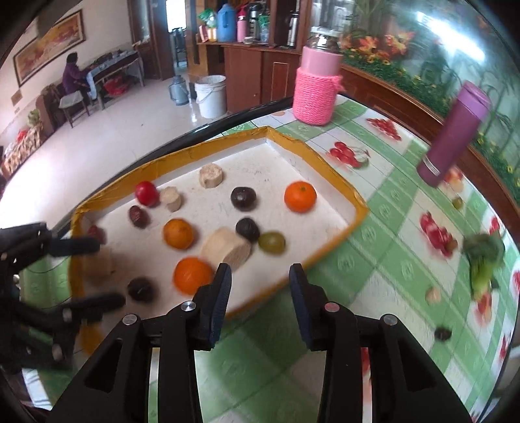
Input: From this photo, how wide is the green fruit? Use a full sentence.
Output: The width of the green fruit is 27 mm.
Input: Work out which of the green fruit and the pink knitted bottle is closer to the camera. Use a full sentence.
Output: Comparing the green fruit and the pink knitted bottle, the smaller distance from the camera belongs to the green fruit.
